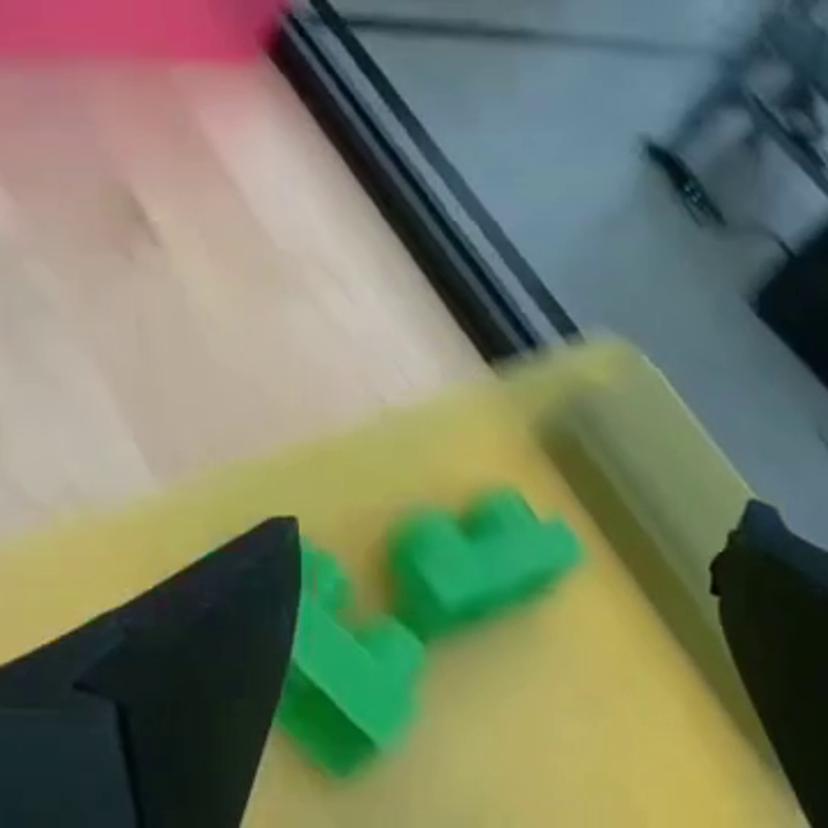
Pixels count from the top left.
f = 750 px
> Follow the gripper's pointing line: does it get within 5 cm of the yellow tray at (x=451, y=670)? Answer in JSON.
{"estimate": false}
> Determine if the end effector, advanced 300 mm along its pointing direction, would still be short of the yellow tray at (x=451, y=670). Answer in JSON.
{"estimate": false}
